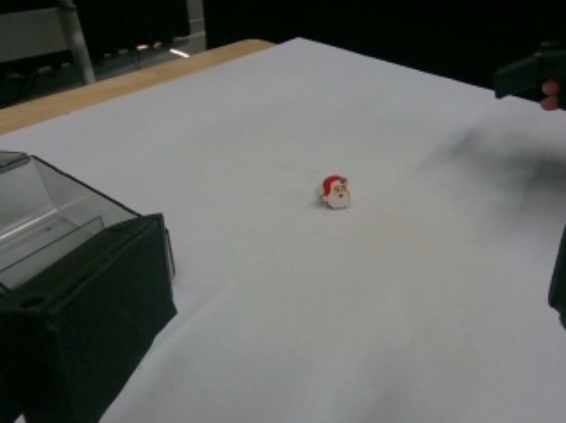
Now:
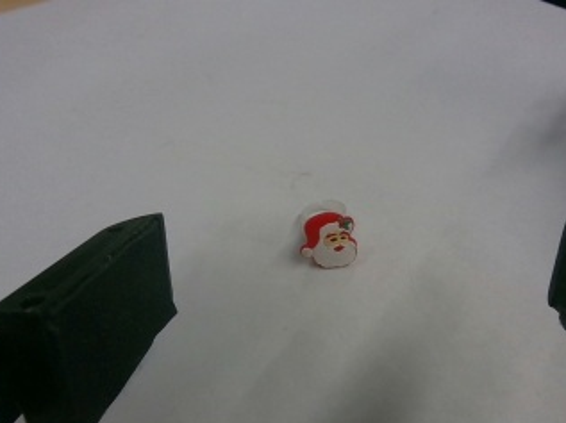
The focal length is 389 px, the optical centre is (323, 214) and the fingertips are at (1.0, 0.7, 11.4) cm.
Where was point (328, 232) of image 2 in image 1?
[335, 186]
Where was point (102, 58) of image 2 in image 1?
[185, 118]
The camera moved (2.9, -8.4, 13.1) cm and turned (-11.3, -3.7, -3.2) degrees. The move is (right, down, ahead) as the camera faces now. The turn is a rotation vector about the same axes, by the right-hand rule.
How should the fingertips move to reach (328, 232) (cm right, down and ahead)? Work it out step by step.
Match in image 1: (335, 186)
Lens distortion: small
Without the rotation = (335, 186) rotated by (11.3, 3.7, 3.2) degrees = (365, 108)
Disparity in y = 108 − 232 = -124 px
Pixels from centre = 108 − 214 = -106 px
Depth = (focal length × move down − pixels from centre × move ahead) / disparity = (389 × (-8.4) − (-106) × 13.1) / (-124) = (-3267.6 − (-1388.6)) / (-124) = -1879 / (-124) = 15.2 cm
Right of the camera = (x − centre x) × depth / focal length = (328 − 323) × 15.2 / 389 = 0.2 cm
Down from the camera = (y − centre y) × depth / focal length = (232 − 214) × 15.2 / 389 = 0.7 cm
Offset = (right, down, depth) − fingertips = (0.2, 0.7, 15.2) − (1.0, 0.7, 11.4) = (-0.8, 0.0, 3.8) cm
Would the fingertips close on that exact spot? no
